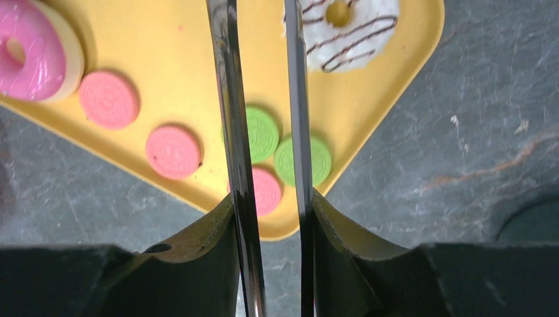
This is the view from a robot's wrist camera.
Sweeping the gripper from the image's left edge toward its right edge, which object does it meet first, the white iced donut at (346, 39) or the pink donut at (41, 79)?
the pink donut
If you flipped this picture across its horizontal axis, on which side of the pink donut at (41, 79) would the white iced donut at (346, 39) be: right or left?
right
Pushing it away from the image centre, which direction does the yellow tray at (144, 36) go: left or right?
left
